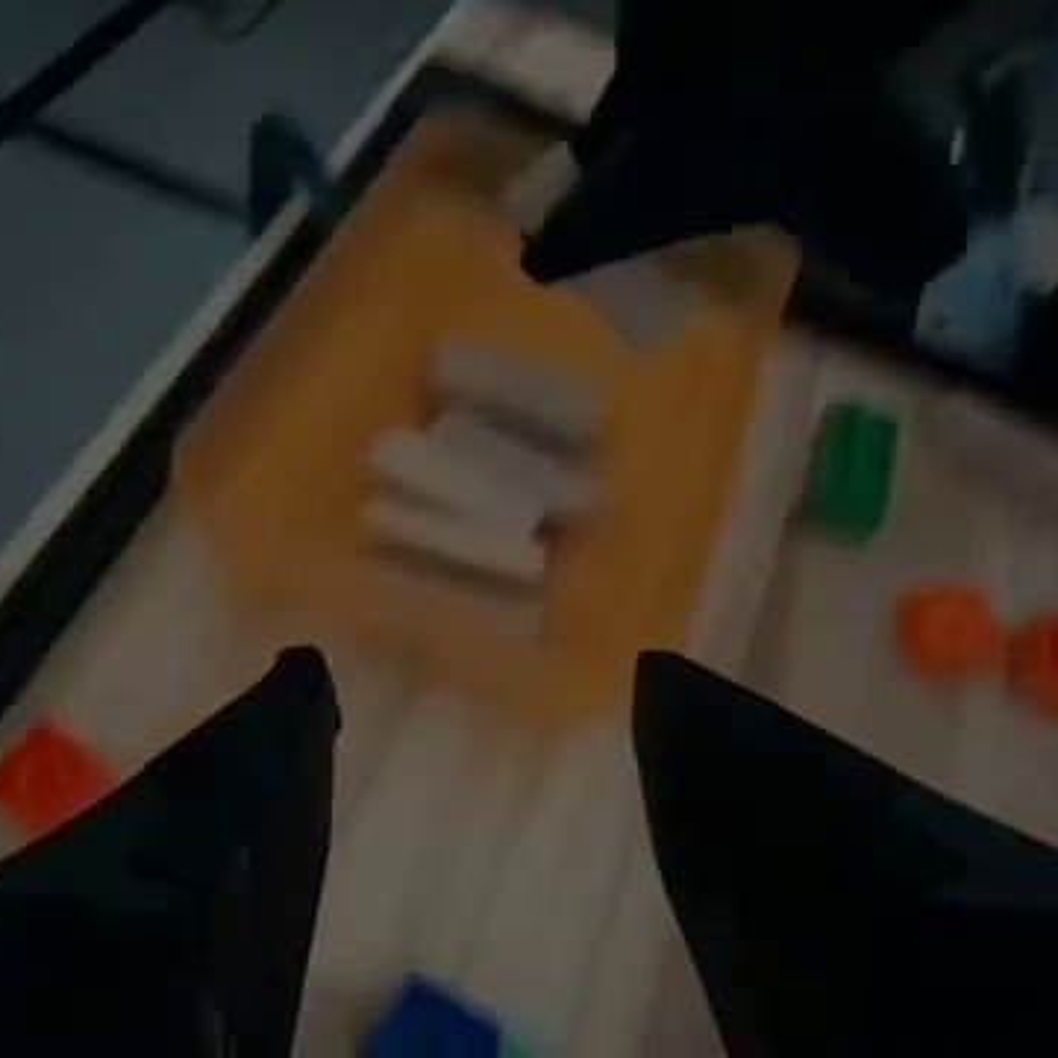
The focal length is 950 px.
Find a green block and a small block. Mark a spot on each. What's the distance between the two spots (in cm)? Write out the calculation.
Green block: pixel (856, 439), depth ≈ 43.6 cm
Small block: pixel (54, 777), depth ≈ 31.2 cm
Difference in the image plane ≈ 34.6 cm
Depth difference = 43.6 - 31.2 = 12.4 cm
Total distance = sqrt(difference in the image plane^2 + depth difference^2) = sqrt(34.6^2 + 12.4^2) = 36.8 cm
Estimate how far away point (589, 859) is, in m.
0.342
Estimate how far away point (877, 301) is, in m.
0.490
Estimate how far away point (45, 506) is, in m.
0.387
